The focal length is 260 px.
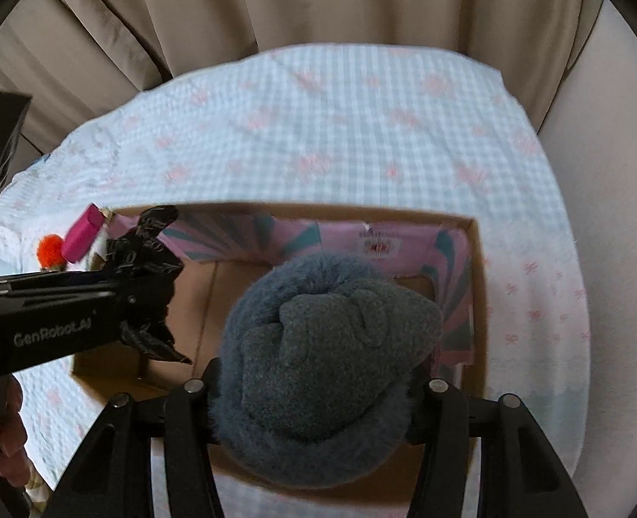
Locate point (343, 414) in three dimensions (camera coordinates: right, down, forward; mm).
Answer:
(7, 44, 65)

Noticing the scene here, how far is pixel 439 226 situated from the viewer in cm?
14.4

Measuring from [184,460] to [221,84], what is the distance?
1.598ft

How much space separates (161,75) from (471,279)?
86.7 cm

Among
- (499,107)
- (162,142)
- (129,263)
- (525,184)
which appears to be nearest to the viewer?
(129,263)

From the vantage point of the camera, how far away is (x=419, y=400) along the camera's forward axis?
73 mm

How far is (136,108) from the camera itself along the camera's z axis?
42.0 centimetres

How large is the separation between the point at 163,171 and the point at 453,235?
38.9cm

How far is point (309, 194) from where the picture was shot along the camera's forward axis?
0.892 ft

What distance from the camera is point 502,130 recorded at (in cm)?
26.2

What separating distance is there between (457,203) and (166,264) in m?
0.27

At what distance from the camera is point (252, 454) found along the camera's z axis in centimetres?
6.0

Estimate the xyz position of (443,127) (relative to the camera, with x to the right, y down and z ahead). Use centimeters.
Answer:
(15.8, -16.6, 27.5)

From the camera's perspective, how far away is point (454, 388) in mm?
72

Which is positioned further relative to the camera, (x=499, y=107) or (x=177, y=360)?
(x=499, y=107)

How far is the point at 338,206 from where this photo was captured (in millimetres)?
152

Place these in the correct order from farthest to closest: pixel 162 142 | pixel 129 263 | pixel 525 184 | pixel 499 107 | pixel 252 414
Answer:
pixel 162 142, pixel 499 107, pixel 525 184, pixel 129 263, pixel 252 414

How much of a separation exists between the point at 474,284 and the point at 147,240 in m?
0.19

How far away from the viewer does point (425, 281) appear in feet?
0.68

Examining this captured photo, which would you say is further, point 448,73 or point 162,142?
point 162,142

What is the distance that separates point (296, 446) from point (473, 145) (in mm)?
340

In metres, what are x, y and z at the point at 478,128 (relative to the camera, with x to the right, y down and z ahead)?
(0.211, -0.173, 0.268)

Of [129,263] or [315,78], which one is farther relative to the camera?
[315,78]
